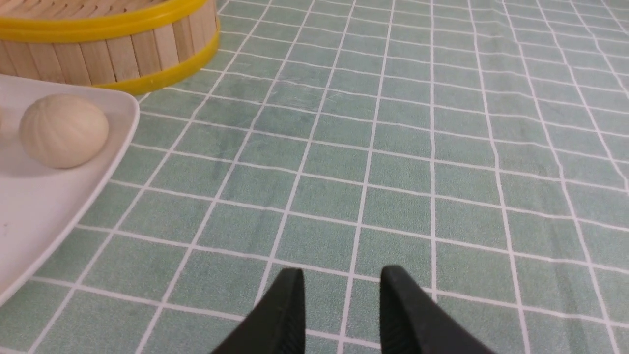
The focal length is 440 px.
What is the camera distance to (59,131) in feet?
0.912

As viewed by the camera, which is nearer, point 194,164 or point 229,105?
point 194,164

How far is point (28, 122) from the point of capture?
0.276 metres

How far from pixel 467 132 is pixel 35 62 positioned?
338 millimetres

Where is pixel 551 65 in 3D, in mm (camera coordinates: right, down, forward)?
(241, -127, 474)

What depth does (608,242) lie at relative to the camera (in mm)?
296

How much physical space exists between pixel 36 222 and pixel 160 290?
90 millimetres

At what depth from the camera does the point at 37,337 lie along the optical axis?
0.222 meters

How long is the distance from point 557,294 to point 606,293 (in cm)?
3.1

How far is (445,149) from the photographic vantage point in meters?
0.356

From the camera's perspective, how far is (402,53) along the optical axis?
18.61 inches

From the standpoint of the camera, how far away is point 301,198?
0.306 metres

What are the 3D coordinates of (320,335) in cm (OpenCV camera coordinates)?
(-0.2, 7.9, 23.4)

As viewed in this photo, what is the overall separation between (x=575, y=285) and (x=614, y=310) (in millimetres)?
23

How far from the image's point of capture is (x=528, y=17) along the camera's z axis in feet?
1.852

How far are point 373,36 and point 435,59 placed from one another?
0.250 ft

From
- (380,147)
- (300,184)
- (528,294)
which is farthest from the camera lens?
(380,147)

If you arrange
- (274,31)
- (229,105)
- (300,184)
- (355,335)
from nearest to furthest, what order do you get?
1. (355,335)
2. (300,184)
3. (229,105)
4. (274,31)

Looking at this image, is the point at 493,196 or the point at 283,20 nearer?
the point at 493,196

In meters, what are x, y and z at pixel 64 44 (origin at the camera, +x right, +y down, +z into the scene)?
(-0.191, -0.103, 0.329)

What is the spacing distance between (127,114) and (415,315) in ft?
0.954

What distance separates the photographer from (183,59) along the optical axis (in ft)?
1.289

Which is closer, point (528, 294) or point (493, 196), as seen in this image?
point (528, 294)
